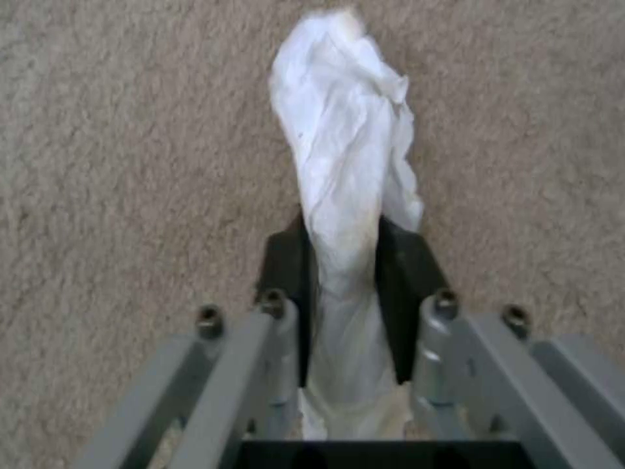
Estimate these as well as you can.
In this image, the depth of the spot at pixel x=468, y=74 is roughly 15.2 cm.
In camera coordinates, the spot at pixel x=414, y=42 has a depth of 15.9 cm.
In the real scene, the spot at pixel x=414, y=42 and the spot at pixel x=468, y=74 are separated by 2.9 cm, point to point.
